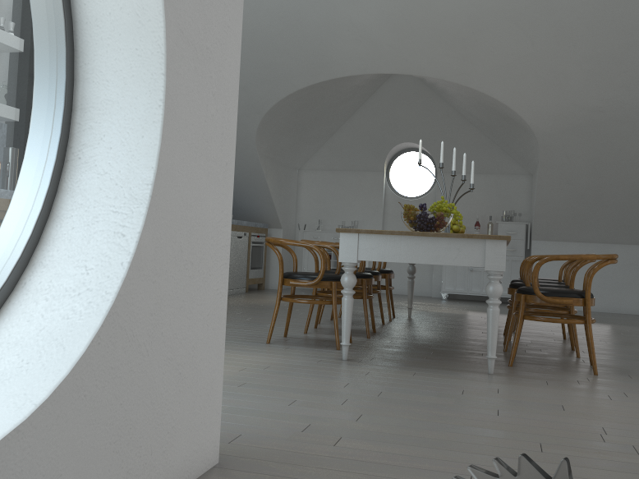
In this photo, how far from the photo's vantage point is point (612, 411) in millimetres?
3397

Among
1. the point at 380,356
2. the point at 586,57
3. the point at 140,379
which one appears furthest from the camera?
the point at 586,57

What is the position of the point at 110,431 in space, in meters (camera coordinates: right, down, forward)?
(-0.46, 0.43, 1.61)

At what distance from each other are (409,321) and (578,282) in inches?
150

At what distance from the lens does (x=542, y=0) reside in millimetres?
7077

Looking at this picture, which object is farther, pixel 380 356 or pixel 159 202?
pixel 380 356

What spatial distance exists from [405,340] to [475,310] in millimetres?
3473

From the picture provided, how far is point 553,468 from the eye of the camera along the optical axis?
7.94 ft

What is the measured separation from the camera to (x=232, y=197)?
2.26 meters

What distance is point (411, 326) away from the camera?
663 cm

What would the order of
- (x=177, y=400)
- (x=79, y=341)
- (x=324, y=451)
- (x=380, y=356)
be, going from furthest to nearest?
(x=380, y=356)
(x=324, y=451)
(x=177, y=400)
(x=79, y=341)

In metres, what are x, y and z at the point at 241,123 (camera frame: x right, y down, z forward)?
(-0.99, -1.48, 9.22)

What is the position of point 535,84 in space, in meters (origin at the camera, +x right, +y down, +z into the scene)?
(2.32, -1.68, 7.89)

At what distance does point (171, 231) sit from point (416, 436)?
4.48 ft

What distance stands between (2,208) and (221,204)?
34514 millimetres

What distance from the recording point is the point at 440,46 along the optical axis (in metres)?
7.72

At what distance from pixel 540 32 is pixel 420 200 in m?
4.19

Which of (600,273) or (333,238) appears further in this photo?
(333,238)

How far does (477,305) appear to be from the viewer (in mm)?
9840

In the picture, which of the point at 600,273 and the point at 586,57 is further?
the point at 600,273

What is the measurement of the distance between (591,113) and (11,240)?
43.9ft

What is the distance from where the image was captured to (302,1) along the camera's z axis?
24.8 feet

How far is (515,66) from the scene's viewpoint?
7.75 metres
